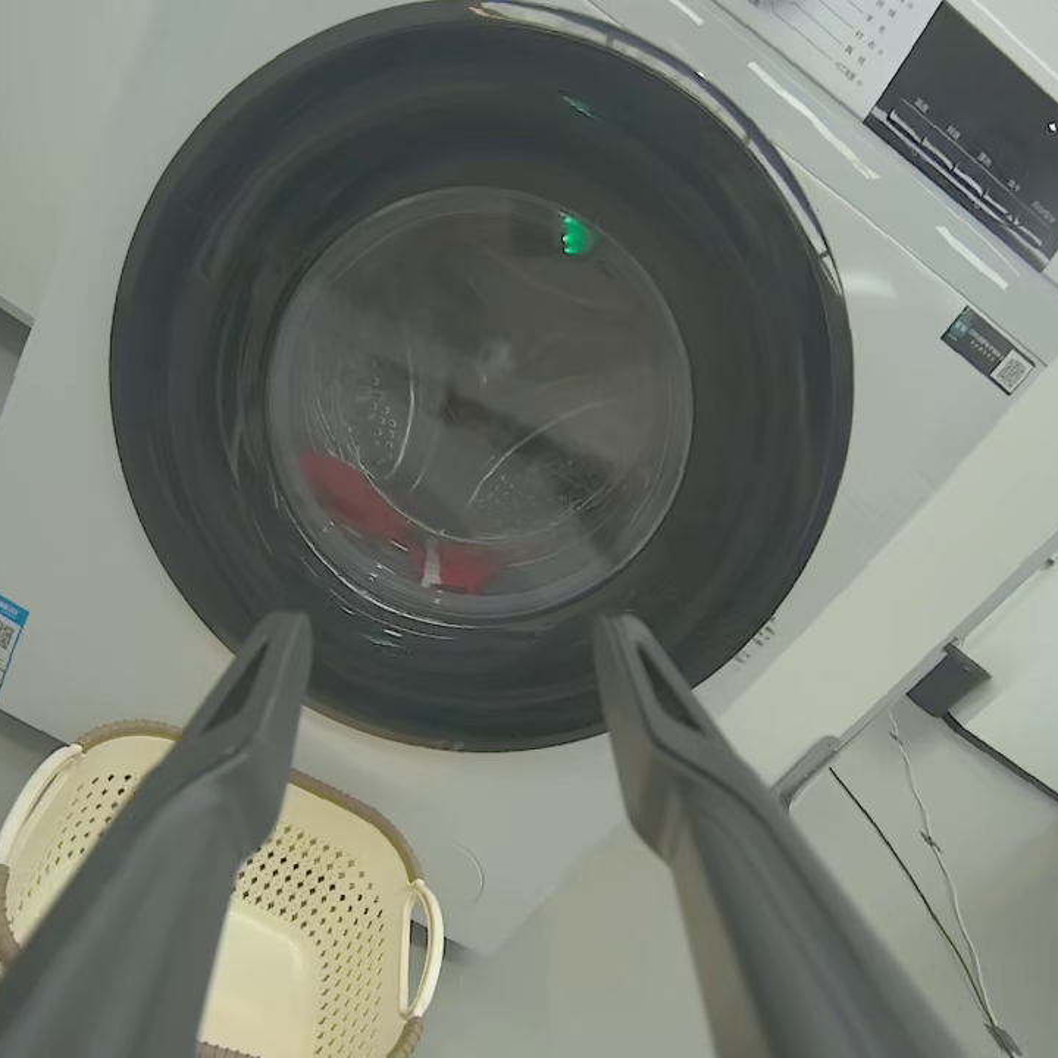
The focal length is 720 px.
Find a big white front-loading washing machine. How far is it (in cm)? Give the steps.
Position in the image: (565, 296)
Edge pixels: (94, 158), (874, 553)
Size in the image = sqrt((874 - 94)**2 + (553 - 158)**2) = 874 px
Physical size ~ 59.7 cm
Distance = focal length * physical size / size in the image = 720 * 59.7 / 874 = 49.2 cm
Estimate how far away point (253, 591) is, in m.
0.528
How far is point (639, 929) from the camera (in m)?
0.948
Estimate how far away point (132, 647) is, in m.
0.593
